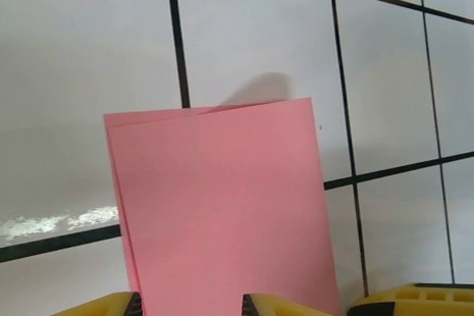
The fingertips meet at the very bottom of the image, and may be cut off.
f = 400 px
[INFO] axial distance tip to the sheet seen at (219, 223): 58 mm.
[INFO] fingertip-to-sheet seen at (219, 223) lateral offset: Right by 11 mm.
